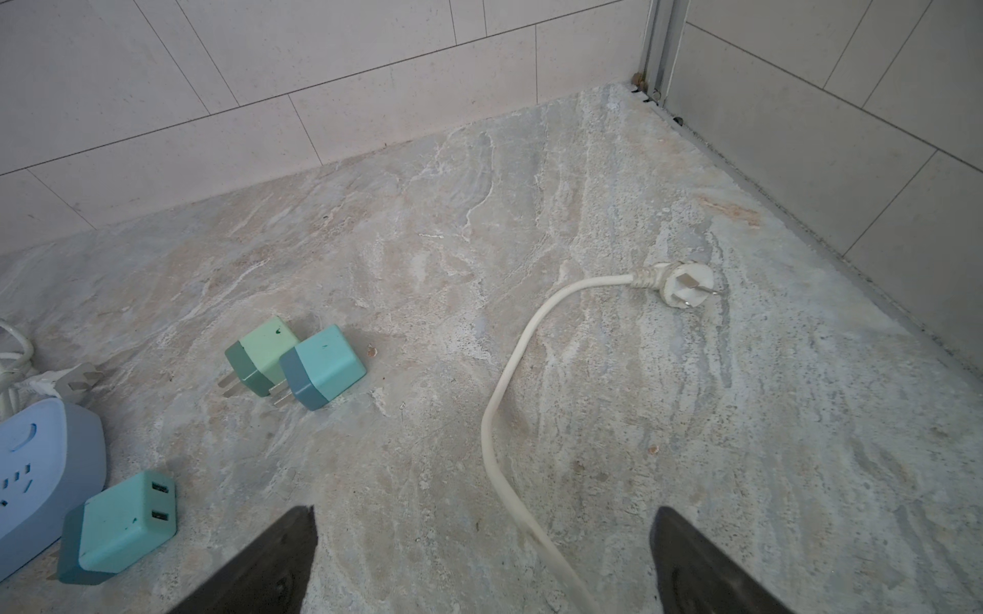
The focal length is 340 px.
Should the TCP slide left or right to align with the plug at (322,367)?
left
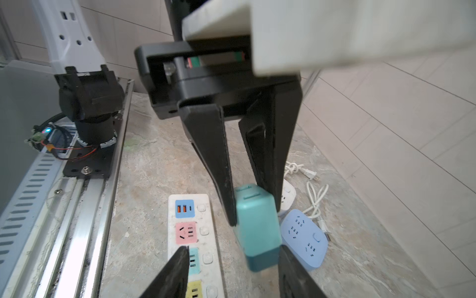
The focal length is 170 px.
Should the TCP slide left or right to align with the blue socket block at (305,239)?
right
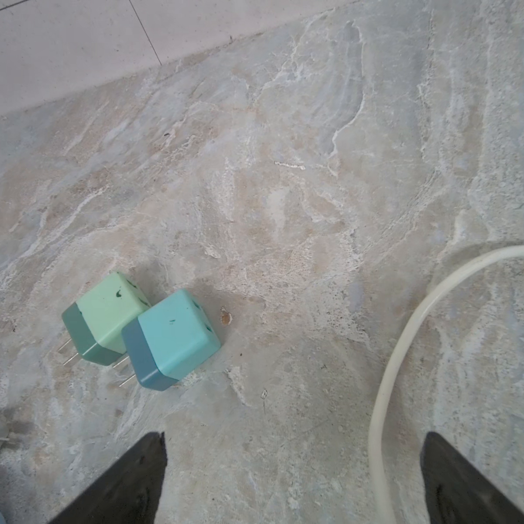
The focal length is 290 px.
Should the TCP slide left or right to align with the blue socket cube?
left
